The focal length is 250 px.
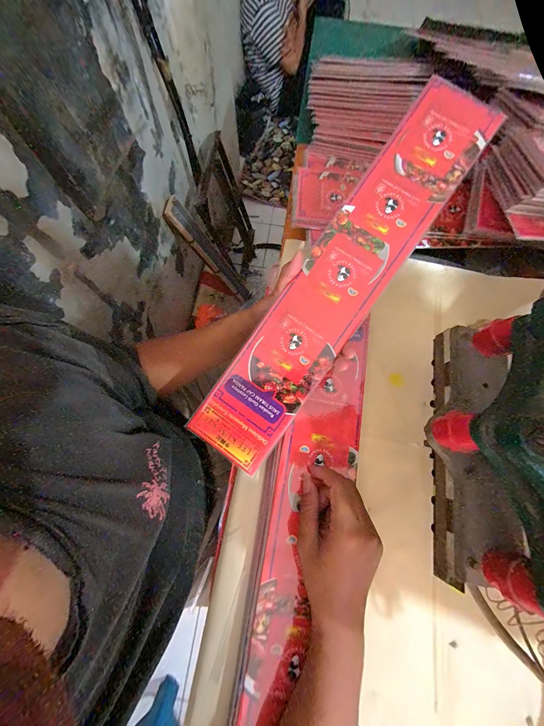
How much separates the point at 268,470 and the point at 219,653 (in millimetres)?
208

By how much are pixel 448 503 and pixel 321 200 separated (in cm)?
47.1

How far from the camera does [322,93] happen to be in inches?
20.87

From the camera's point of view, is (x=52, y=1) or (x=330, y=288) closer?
(x=330, y=288)

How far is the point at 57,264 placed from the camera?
0.483m

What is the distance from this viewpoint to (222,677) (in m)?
0.286

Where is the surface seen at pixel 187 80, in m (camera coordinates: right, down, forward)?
(-0.276, -0.923, 0.828)

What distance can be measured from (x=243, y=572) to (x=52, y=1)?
885mm

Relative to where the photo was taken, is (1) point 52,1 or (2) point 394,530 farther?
(1) point 52,1

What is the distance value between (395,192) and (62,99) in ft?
2.012

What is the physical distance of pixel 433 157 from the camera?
0.324 m

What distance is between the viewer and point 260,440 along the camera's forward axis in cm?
32.2

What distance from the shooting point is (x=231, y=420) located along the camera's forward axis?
0.326 metres

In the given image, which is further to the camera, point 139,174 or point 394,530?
point 139,174

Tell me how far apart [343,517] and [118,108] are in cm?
89.7

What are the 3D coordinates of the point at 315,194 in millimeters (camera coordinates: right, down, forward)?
(75, -291, 438)

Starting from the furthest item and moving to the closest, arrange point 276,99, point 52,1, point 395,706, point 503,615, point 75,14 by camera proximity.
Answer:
1. point 276,99
2. point 75,14
3. point 52,1
4. point 395,706
5. point 503,615

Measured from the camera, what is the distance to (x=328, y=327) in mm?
325

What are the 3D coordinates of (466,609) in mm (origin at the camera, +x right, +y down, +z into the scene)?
(239, 301, 310)

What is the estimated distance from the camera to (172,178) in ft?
2.797

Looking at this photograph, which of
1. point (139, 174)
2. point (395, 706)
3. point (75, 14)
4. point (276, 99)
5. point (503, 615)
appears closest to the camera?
point (503, 615)

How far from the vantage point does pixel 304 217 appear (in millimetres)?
433

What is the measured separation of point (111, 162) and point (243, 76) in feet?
4.961
